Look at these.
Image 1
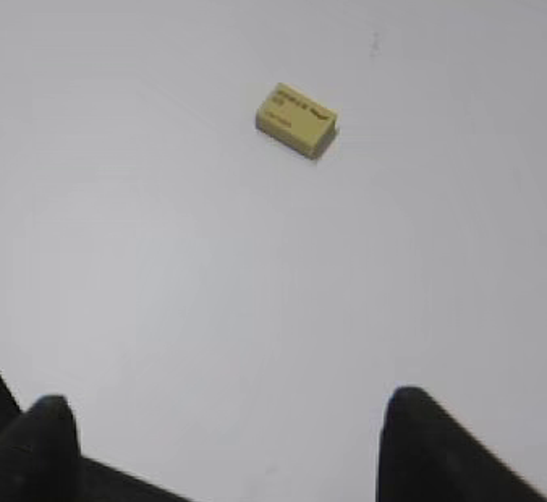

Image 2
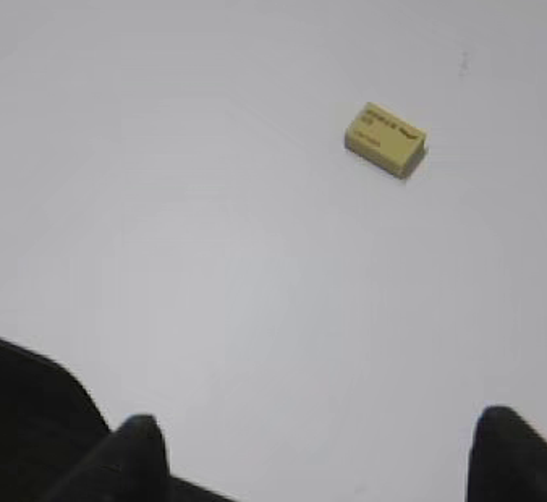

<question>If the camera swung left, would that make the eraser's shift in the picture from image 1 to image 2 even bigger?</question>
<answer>yes</answer>
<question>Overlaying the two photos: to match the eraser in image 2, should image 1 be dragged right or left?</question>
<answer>right</answer>
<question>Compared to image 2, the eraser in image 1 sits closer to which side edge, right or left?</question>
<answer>left</answer>
